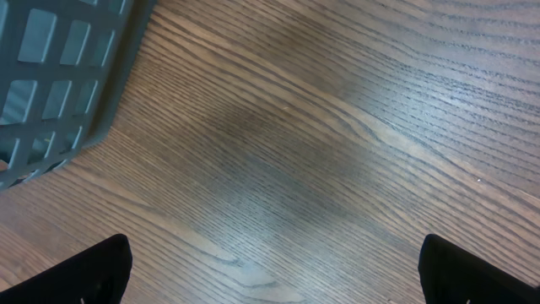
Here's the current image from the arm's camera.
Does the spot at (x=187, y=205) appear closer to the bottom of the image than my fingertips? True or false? False.
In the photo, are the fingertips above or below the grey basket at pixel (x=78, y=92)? Below.
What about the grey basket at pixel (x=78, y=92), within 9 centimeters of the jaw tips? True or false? False.
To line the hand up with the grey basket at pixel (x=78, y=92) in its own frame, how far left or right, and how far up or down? 12.8 centimeters left; 2.9 centimeters up.
